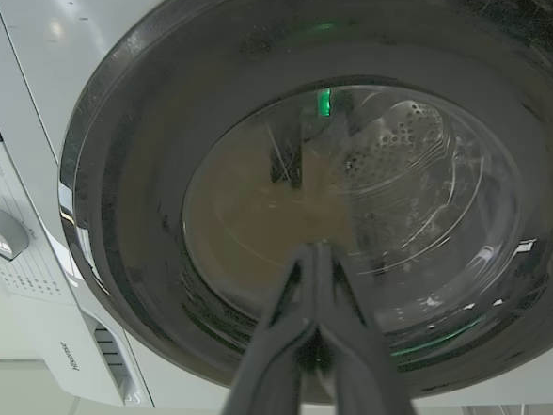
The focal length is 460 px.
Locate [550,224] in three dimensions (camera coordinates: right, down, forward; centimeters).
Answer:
(23.5, 1.4, 38.3)

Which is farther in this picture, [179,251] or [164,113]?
[179,251]

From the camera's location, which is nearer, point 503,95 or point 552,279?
point 503,95

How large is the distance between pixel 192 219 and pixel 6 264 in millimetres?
213

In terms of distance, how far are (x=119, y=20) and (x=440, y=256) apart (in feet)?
1.200

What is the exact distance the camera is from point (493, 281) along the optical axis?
1.457 feet

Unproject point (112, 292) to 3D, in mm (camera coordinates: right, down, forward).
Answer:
(-148, 76, 428)

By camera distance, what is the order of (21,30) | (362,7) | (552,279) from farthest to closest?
(552,279) → (21,30) → (362,7)

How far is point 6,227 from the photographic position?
0.442 metres

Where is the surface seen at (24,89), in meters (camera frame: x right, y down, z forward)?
(-0.186, -0.087, 0.361)

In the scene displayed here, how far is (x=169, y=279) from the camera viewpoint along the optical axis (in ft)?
1.451

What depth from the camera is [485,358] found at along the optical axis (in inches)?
19.06

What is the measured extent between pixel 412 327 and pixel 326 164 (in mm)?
215

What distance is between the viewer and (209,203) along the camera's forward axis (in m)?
0.420

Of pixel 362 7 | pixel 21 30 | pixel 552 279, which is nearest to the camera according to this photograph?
pixel 362 7

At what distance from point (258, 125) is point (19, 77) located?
0.580 feet

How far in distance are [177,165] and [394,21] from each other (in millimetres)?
185

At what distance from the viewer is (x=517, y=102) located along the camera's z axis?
0.317 meters

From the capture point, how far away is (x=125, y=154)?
340mm

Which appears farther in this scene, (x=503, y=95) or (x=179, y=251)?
(x=179, y=251)

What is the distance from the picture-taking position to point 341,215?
0.459m

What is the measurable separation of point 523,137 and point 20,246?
452 mm

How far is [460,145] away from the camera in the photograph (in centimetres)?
40.1
